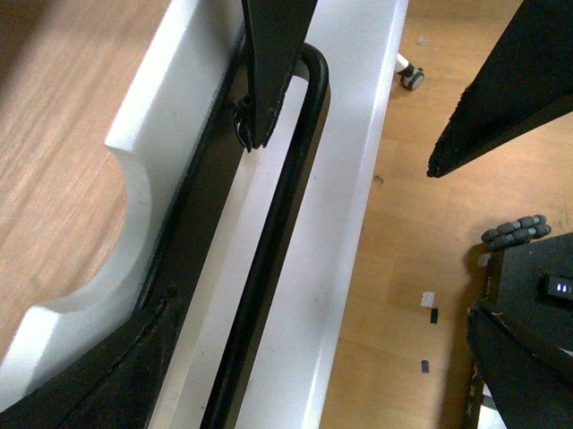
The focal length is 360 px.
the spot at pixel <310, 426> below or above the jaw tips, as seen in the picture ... below
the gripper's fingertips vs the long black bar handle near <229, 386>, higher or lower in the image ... higher
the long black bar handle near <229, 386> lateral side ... left
